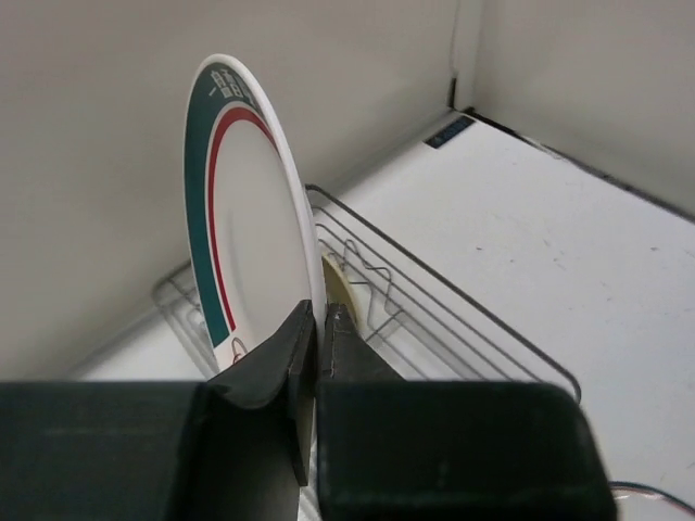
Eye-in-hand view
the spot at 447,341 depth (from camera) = 54 centimetres
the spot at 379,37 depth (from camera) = 62 centimetres
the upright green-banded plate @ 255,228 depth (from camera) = 21 centimetres
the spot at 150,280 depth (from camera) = 60 centimetres
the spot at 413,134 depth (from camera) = 79 centimetres
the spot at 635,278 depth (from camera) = 56 centimetres
